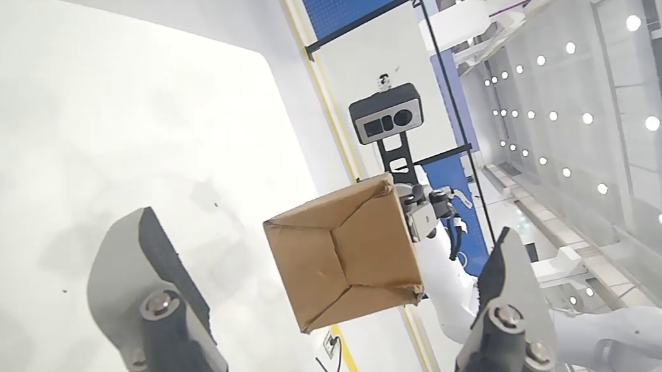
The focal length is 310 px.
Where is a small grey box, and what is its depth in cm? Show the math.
Location: (382, 114)
Edge pixels: (353, 125), (420, 101)
Span in pixels = √((420 − 353)² + (125 − 101)²) = 71 px
Actual span ≈ 6.5 cm
Distance = focal length × actual span ÷ span in pixels = 310 × 6.5 ÷ 71 = 28.4 cm
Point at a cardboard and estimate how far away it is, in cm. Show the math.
Location: (342, 251)
Edge pixels: (281, 275), (409, 235)
Span in pixels = √((409 − 281)² + (275 − 235)²) = 134 px
Actual span ≈ 8.6 cm
Distance = focal length × actual span ÷ span in pixels = 310 × 8.6 ÷ 134 = 19.9 cm
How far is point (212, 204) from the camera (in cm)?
42.8
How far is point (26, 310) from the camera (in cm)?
21.3
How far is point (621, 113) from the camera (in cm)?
473.5
